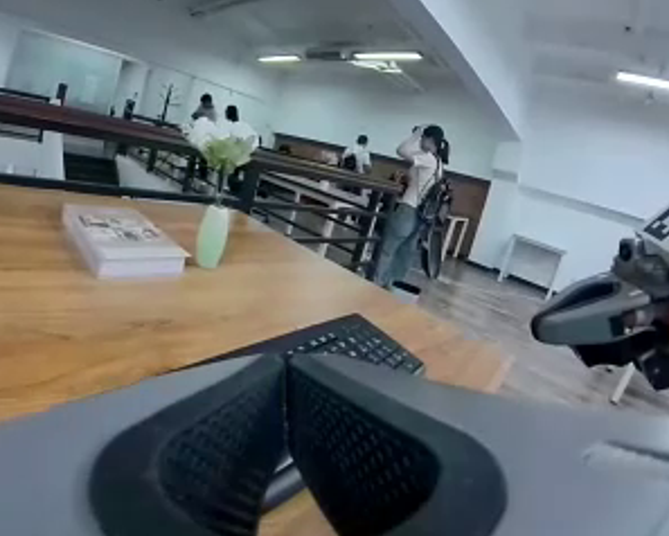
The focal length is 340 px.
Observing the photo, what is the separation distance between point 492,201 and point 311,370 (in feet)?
19.33

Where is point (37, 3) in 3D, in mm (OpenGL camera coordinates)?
(-4451, 3810, -2909)

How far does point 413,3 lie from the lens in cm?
176.8

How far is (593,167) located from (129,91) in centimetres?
786.5

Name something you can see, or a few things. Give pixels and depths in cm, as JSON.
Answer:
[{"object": "keyboard", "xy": [341, 345], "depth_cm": 47.4}]

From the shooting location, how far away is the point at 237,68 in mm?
5302

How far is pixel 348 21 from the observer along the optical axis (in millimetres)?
4339

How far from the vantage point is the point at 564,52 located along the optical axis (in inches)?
145.32

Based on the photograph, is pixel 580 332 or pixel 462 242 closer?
pixel 580 332

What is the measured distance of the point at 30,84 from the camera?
3725 mm

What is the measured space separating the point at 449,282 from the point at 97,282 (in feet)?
14.41

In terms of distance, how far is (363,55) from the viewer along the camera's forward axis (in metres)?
4.77

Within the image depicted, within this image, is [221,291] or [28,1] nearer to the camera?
[221,291]

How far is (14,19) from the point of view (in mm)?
2930

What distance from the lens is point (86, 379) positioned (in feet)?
0.98

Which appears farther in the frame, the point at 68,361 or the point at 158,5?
the point at 158,5

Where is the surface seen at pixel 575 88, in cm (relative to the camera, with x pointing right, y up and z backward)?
(386.8, 255.7, -433.9)

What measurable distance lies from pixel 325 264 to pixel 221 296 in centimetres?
41.9
